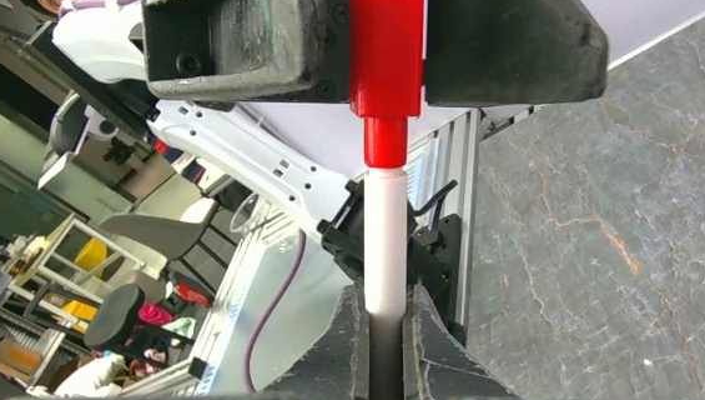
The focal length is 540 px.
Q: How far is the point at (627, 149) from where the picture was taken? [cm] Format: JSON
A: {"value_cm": 50.5}
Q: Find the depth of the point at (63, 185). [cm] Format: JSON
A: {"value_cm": 568.5}
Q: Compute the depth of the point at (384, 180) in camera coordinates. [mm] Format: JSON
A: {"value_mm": 109}
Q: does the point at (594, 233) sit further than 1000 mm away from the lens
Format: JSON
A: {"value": false}
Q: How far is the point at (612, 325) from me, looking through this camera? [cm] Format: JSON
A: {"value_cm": 39.6}
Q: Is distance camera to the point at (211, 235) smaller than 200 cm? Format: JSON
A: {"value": false}
